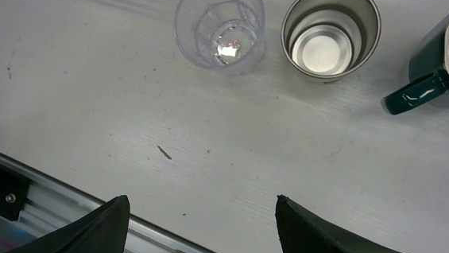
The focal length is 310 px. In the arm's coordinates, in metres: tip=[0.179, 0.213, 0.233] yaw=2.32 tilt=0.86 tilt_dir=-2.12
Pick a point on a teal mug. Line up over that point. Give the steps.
Teal mug: pixel (431, 60)
Going straight down, the gripper lands at: (260, 164)
Error right in the picture ~ 0.140 m
Error up in the picture ~ 0.089 m
Picture right, in the arm's axes = (cos(yaw), sin(yaw)) = (cos(2.32), sin(2.32)) = (-0.681, 0.732)
Picture up, in the arm's axes = (-sin(yaw), cos(yaw)) = (-0.732, -0.681)
Move = error right * picture right + error up * picture up = 0.140 * (-0.681, 0.732) + 0.089 * (-0.732, -0.681) = (-0.160, 0.042) m
Target = tip + move = (0.179, 0.213) + (-0.160, 0.042) = (0.019, 0.255) m
Distance to move = sqrt((-0.160)**2 + 0.042**2) = 0.165 m
Lined up before the move (within 0.02 m)? 0.165 >= 0.02, so no
